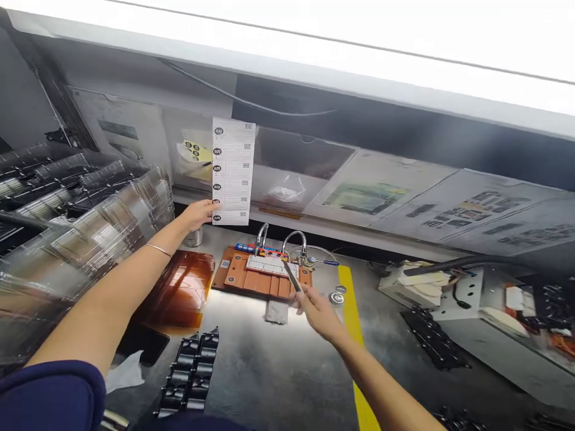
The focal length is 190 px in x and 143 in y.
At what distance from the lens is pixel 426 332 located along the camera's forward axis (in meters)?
0.73

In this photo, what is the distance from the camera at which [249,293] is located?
598 mm

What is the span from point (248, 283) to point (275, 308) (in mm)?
132

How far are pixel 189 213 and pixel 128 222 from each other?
12.1 cm

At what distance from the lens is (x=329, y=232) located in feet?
2.48

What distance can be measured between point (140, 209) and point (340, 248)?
803mm

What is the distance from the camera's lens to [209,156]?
0.44 metres

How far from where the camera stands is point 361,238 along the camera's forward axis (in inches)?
31.16

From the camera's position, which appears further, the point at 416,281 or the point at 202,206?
the point at 416,281

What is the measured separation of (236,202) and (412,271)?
0.73 metres

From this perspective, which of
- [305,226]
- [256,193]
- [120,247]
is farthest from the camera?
[305,226]

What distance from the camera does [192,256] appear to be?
0.65 metres

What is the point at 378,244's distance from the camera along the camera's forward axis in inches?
32.23

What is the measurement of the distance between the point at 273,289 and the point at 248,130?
0.57 m

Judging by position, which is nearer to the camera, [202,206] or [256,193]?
[202,206]

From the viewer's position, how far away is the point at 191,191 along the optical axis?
591 mm

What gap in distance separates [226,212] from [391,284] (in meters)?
0.69

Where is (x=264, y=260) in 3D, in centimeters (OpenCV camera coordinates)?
(-7.7, 19.5, 62.0)

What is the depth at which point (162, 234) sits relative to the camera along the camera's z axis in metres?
0.33

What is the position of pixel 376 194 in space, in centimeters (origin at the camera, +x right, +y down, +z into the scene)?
(21.8, -7.4, 55.2)

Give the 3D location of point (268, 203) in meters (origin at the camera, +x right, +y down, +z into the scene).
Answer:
(-0.063, -0.052, 0.602)

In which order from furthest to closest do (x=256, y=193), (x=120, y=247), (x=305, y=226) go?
(x=305, y=226), (x=256, y=193), (x=120, y=247)
